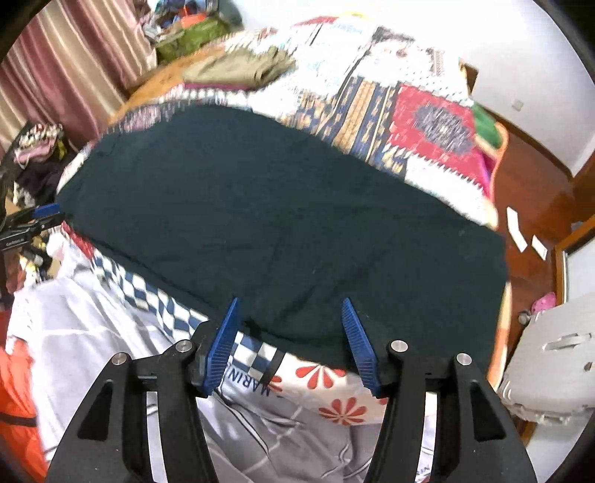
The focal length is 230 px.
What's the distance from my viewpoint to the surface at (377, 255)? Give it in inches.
6.3 in.
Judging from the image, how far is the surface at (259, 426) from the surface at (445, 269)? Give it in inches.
7.8 in.
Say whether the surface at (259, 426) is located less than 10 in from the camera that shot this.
Yes.
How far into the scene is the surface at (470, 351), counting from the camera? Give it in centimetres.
12.9 cm.
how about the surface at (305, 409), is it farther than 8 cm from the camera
Yes.
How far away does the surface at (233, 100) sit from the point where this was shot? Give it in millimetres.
385 mm.
